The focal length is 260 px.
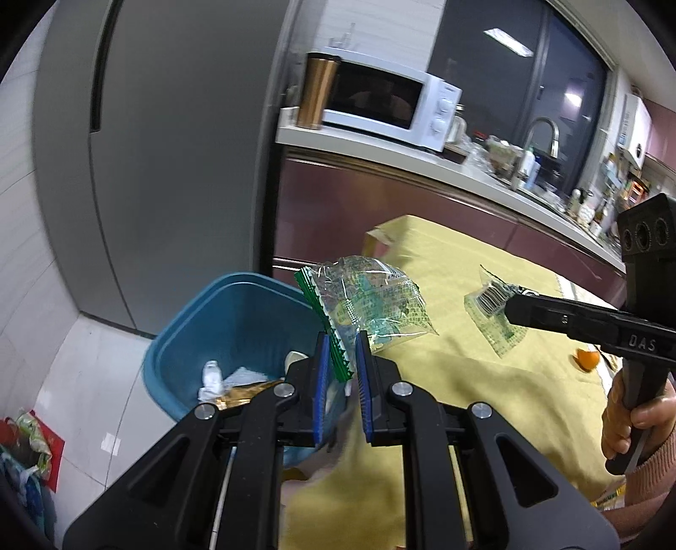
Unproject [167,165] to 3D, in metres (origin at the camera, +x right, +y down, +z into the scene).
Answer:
(-0.396, -0.247, 0.467)

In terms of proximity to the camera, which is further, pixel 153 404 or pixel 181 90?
pixel 153 404

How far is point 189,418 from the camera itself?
6.1 cm

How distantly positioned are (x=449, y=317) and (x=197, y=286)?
2.234ft

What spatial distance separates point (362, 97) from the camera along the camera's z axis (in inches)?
25.95

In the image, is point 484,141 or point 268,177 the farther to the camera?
point 484,141

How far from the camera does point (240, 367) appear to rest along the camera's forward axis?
0.403 m

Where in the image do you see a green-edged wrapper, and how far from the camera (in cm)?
[372, 303], 13.8 cm

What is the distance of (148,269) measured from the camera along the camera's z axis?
2.087 feet

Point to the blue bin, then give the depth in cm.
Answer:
(237, 313), 34.0 cm

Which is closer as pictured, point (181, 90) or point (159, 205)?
point (181, 90)

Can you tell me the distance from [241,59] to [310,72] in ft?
0.615

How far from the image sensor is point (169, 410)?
0.163 m

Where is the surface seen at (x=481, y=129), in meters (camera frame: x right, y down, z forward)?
(0.757, -0.768, 1.097)

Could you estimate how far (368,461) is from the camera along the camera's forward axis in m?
0.138

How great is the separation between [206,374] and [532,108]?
1846 millimetres

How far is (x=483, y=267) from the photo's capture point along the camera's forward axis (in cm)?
37.9

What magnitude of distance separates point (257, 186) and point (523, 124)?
1.516 meters

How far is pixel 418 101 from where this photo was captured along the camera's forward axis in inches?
25.39
